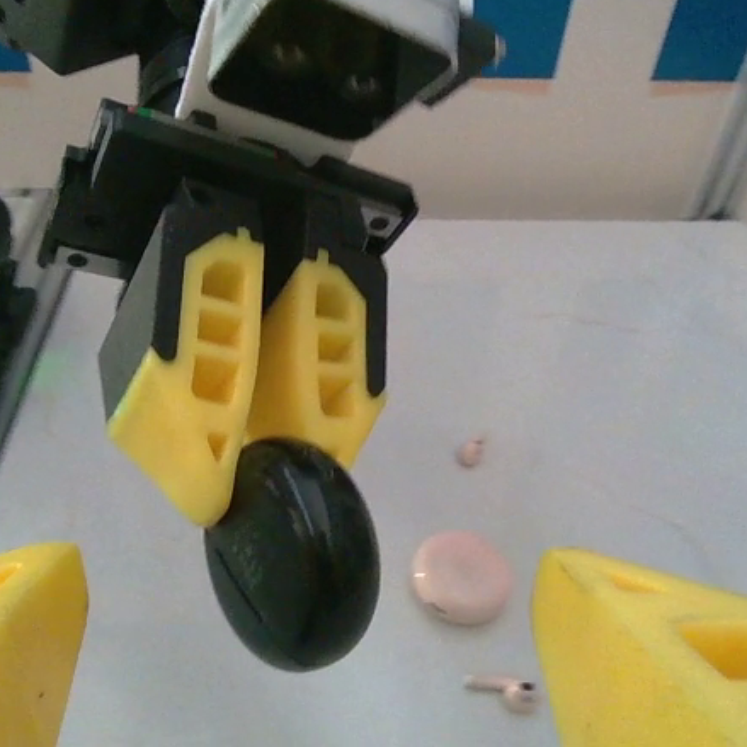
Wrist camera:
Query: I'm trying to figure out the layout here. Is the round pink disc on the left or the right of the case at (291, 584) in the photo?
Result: right
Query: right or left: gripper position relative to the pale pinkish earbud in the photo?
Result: left
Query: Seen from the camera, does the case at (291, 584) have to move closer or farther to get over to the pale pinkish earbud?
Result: farther
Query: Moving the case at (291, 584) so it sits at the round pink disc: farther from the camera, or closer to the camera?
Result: farther
